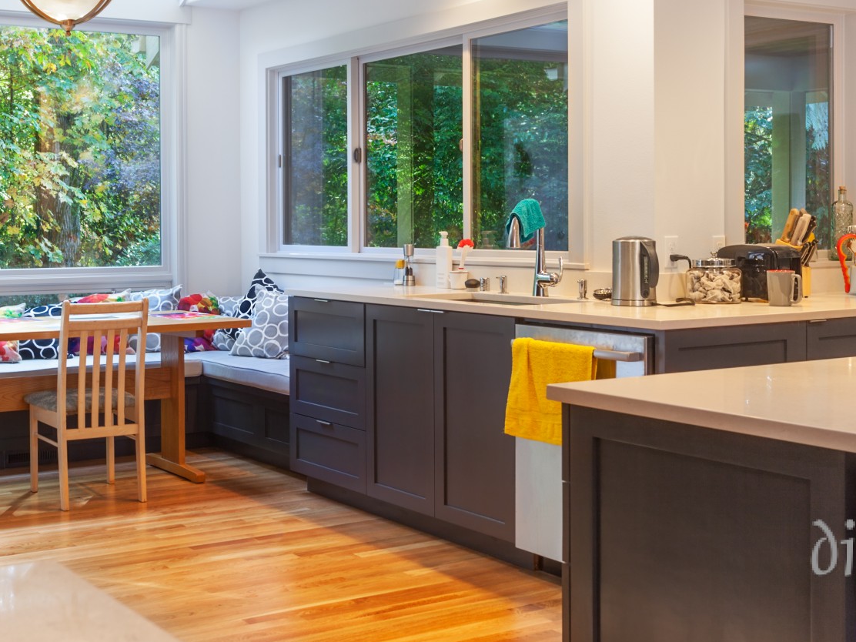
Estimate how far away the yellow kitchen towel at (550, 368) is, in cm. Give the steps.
Opposite edges: (555, 342), (541, 442)
Physical size ≈ 33.2 cm
Size in pixels = √((555 − 541)² + (442 − 342)²) = 101 px
Focal length ≈ 1150 px
Distance from the camera = focal length × physical size / size in pixels = 1150 × 33.2 / 101 = 378.0 cm
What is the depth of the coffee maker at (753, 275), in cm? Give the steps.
Opposite edges: (717, 256), (801, 258)
Physical size ≈ 30.1 cm
Size in pixels = √((801 − 717)² + (258 − 256)²) = 84 px
Distance from the camera = focal length × physical size / size in pixels = 1150 × 30.1 / 84 = 412.1 cm
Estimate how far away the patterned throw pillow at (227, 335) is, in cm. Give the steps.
Opposite edges: (234, 296), (226, 351)
Physical size ≈ 32.3 cm
Size in pixels = √((234 − 226)² + (351 − 296)²) = 56 px
Distance from the camera = focal length × physical size / size in pixels = 1150 × 32.3 / 56 = 663.3 cm
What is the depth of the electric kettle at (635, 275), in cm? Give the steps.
Opposite edges: (635, 236), (635, 306)
Physical size ≈ 24.7 cm
Size in pixels = 306 − 236 = 70 px
Distance from the camera = focal length × physical size / size in pixels = 1150 × 24.7 / 70 = 405.8 cm
